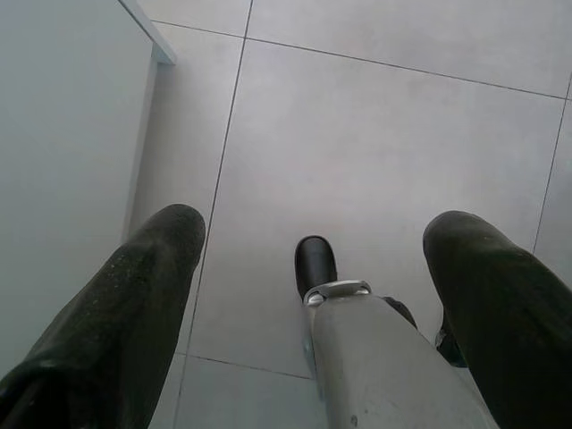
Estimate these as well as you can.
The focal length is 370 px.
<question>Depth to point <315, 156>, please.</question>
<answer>63.3 cm.</answer>
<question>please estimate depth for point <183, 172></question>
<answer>63.4 cm.</answer>
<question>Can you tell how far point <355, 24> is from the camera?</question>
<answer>62.2 cm.</answer>
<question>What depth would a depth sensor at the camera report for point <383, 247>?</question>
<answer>63.7 cm.</answer>
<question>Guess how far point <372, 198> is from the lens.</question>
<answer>63.6 cm.</answer>
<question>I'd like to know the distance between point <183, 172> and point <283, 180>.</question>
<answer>17.4 cm.</answer>
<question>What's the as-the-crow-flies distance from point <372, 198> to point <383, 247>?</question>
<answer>8.7 cm.</answer>
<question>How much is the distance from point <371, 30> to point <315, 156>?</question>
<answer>23.6 cm.</answer>
